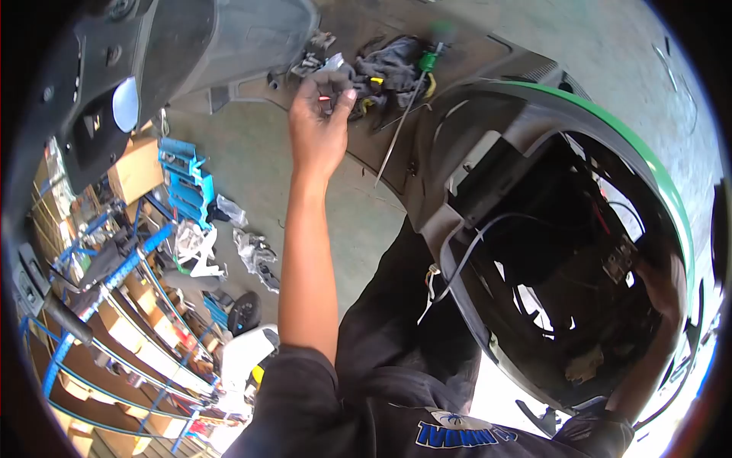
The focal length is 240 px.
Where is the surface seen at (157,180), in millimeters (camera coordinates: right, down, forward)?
(-2023, -528, 1524)

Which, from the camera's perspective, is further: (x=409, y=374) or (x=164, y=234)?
(x=164, y=234)

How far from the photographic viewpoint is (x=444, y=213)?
245 millimetres

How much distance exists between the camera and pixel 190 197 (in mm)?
1309

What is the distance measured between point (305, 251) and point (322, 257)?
0.026m

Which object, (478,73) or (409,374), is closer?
(478,73)

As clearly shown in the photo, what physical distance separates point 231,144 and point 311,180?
121.6cm

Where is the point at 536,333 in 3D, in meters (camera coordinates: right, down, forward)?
(0.338, 0.197, 0.359)

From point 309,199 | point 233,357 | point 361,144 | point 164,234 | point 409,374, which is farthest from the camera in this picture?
point 164,234

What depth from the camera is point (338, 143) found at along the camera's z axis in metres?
0.239

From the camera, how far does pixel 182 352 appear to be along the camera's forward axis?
2372 millimetres

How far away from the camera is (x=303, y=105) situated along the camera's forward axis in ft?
0.744

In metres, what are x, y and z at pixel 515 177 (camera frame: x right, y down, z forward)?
(0.186, -0.075, 0.253)

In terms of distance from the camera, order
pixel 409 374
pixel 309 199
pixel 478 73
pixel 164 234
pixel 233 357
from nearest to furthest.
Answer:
pixel 309 199
pixel 478 73
pixel 409 374
pixel 233 357
pixel 164 234

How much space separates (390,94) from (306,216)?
312 mm

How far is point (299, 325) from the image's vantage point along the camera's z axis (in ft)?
0.904

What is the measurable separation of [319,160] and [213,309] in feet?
9.213

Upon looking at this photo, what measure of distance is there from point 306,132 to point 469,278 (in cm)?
40.3

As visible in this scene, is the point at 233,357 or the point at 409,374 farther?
the point at 233,357

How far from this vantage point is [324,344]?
292 mm

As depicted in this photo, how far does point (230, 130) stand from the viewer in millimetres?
1060

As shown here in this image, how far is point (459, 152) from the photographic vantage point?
0.241m

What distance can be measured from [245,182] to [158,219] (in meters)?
1.357
